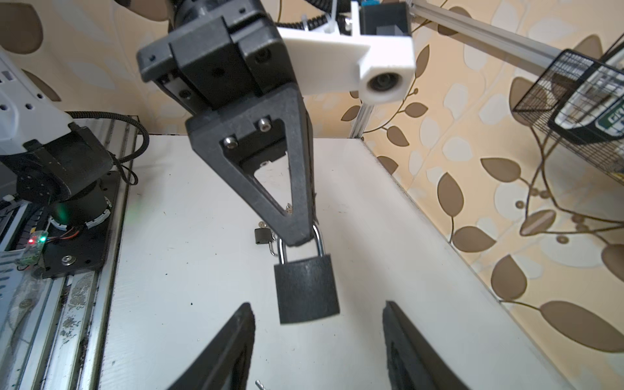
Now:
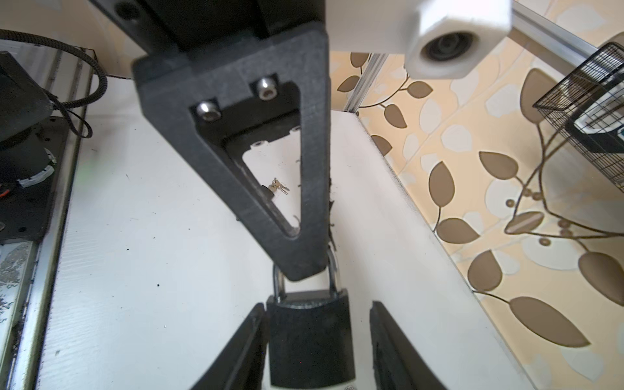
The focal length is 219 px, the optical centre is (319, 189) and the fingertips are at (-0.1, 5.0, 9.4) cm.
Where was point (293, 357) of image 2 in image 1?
[294, 299]
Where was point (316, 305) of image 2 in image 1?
[307, 261]
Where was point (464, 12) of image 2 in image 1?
[382, 62]
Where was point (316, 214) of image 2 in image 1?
[302, 199]
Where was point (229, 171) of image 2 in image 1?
[244, 177]
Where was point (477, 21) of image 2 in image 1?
[392, 66]
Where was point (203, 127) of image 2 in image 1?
[227, 153]
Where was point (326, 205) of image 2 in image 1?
[309, 194]
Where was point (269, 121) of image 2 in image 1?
[269, 145]
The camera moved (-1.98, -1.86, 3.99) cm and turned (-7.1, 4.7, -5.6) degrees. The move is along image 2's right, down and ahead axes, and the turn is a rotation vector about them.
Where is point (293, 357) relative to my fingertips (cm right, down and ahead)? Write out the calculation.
Same point in image 1: (294, 299)
Lens distortion: small
Corrected for the turn = (294, 299) rotated by (7.1, -4.7, 5.6) degrees = (268, 265)
Shift in y = 265 - 357 = -92 px
Pixels from centre = 265 - 189 = 76 px
Depth = (focal length × move down - pixels from centre × move ahead) / shift = (219 × (-1.86) - 76 × 3.99) / (-92) = (-407.34 - 303.24) / (-92) = -710.58 / (-92) = 7.7 cm
Right of the camera ≈ -0.9 cm
Down from the camera ≈ 5.6 cm
Offset = (right, down, depth) - fingertips = (-0.9, 5.6, 7.7) - (-0.1, 5.0, 9.4) = (-0.8, 0.6, -1.7) cm
Between the fingers? yes
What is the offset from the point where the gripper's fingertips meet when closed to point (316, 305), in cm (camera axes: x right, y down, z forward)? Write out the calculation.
Same point in image 1: (307, 261)
Lens distortion: small
Corrected for the turn = (307, 261) rotated by (7.1, -4.7, 5.6) degrees = (284, 230)
Shift in y = 230 - 305 = -75 px
Pixels from centre = 230 - 189 = 41 px
Depth = (focal length × move down - pixels from centre × move ahead) / shift = (219 × (-1.86) - 41 × 3.99) / (-75) = (-407.34 - 163.59) / (-75) = -570.93 / (-75) = 7.6 cm
Right of the camera ≈ -0.1 cm
Down from the camera ≈ 3.8 cm
Offset = (right, down, depth) - fingertips = (-0.1, 3.8, 7.6) - (-0.1, 5.0, 9.4) = (0.0, -1.2, -1.8) cm
Between the fingers? no
